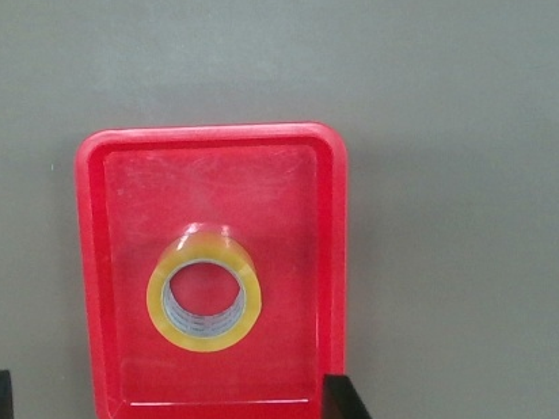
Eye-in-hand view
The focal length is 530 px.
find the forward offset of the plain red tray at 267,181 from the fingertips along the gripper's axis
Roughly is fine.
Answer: 15in
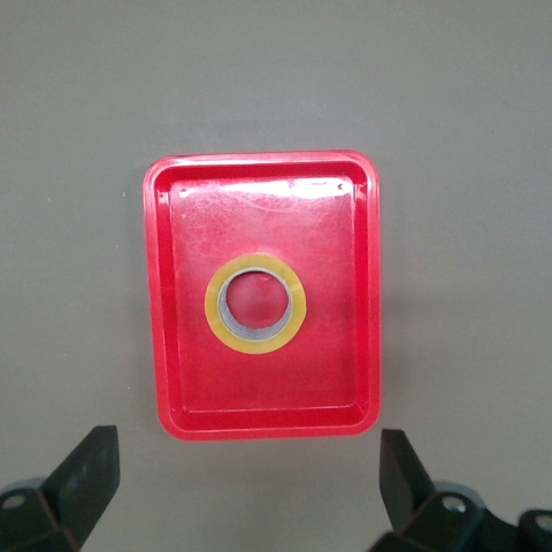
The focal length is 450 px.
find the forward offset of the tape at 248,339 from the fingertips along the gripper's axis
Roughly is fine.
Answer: 13in
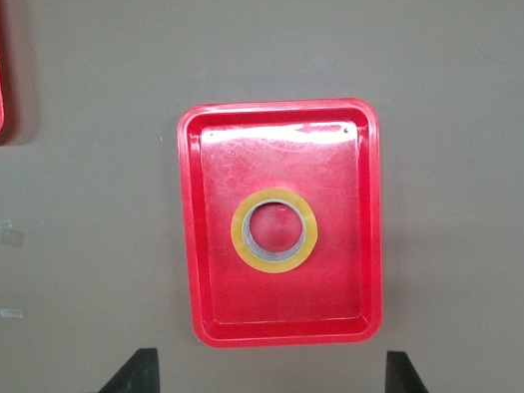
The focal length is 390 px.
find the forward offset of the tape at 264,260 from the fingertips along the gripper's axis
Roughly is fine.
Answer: 13in
